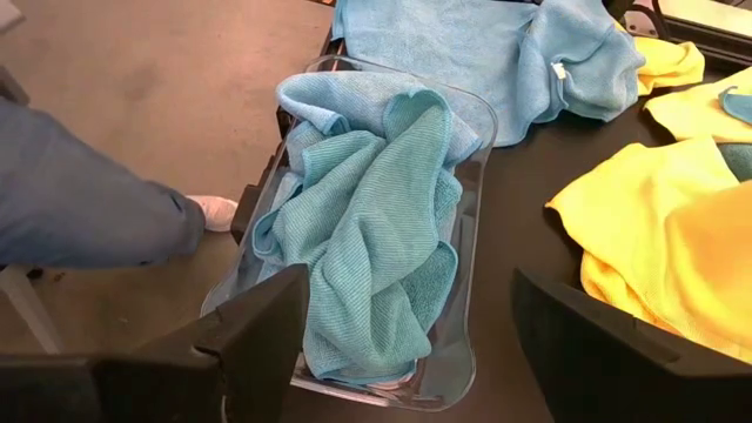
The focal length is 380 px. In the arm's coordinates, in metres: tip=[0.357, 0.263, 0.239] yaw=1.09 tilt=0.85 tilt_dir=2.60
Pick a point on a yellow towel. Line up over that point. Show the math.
Yellow towel: at (656, 210)
Where the gripper would land: (381, 347)
Gap right in the image: about 0.289 m
Gap up in the image: about 0.149 m
Image right, in the arm's axes = (cos(yaw), sin(yaw)) = (cos(1.09), sin(1.09)) = (0.462, 0.887)
Image up, in the arm's axes = (-sin(yaw), cos(yaw)) = (-0.887, 0.462)
Move = gap right * image right + gap up * image up = 0.289 * (0.462, 0.887) + 0.149 * (-0.887, 0.462) = (0.001, 0.325) m
New position = tip + move = (0.357, 0.263) + (0.001, 0.325) = (0.358, 0.588) m
Distance to move = sqrt(0.001^2 + 0.325^2) = 0.325 m
Lined up to begin with (within 0.02 m)? 0.325 >= 0.02, so no
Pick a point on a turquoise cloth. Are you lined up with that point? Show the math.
Turquoise cloth: at (371, 194)
Where the gripper would land: (381, 347)
Gap right in the image: about -0.007 m
Gap up in the image: about 0.098 m
Image right, in the arm's axes = (cos(yaw), sin(yaw)) = (cos(1.09), sin(1.09)) = (0.462, 0.887)
Image up, in the arm's axes = (-sin(yaw), cos(yaw)) = (-0.887, 0.462)
Move = gap right * image right + gap up * image up = -0.007 * (0.462, 0.887) + 0.098 * (-0.887, 0.462) = (-0.090, 0.039) m
New position = tip + move = (0.357, 0.263) + (-0.090, 0.039) = (0.267, 0.302) m
Distance to move = sqrt((-0.090)^2 + 0.039^2) = 0.098 m
Lined up (within 0.02 m)? 0.098 >= 0.02, so no
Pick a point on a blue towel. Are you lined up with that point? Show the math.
Blue towel: at (544, 58)
Where the gripper would land: (381, 347)
Gap right in the image: about 0.203 m
Gap up in the image: about 0.345 m
Image right, in the arm's axes = (cos(yaw), sin(yaw)) = (cos(1.09), sin(1.09)) = (0.462, 0.887)
Image up, in the arm's axes = (-sin(yaw), cos(yaw)) = (-0.887, 0.462)
Move = gap right * image right + gap up * image up = 0.203 * (0.462, 0.887) + 0.345 * (-0.887, 0.462) = (-0.212, 0.339) m
New position = tip + move = (0.357, 0.263) + (-0.212, 0.339) = (0.145, 0.602) m
Distance to move = sqrt((-0.212)^2 + 0.339^2) = 0.400 m
Lined up (within 0.02 m)? 0.400 >= 0.02, so no
